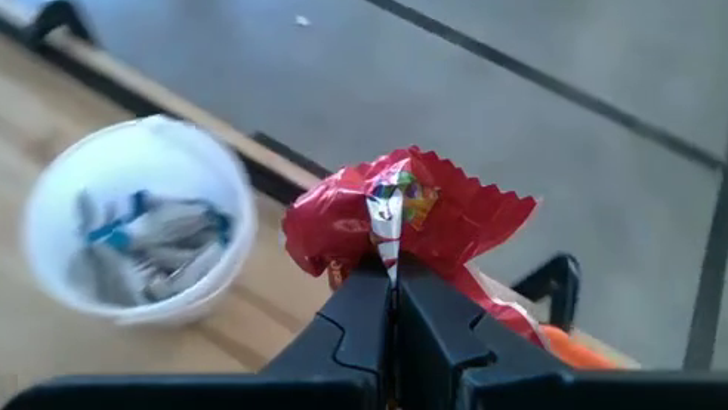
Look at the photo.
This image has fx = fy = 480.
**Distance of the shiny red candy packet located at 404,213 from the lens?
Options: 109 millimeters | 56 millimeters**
109 millimeters

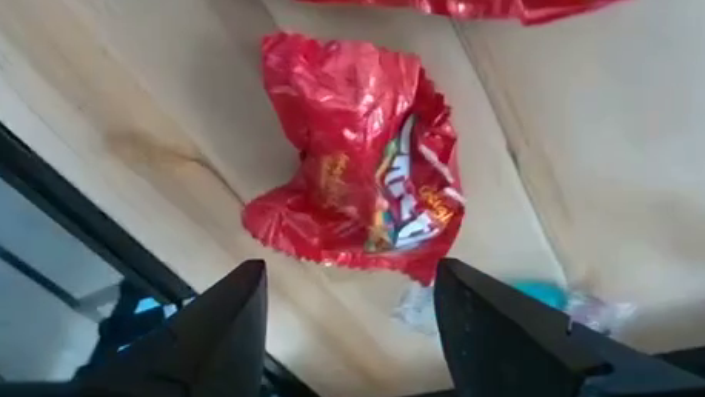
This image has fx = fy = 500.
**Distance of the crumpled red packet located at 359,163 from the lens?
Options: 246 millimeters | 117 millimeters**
117 millimeters

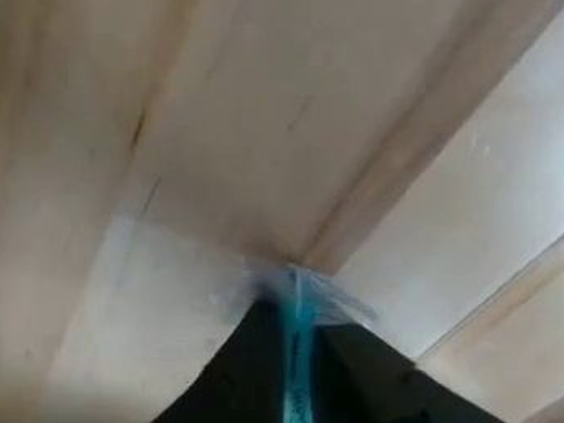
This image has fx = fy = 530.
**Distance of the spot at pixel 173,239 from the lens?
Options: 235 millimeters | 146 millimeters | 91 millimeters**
91 millimeters

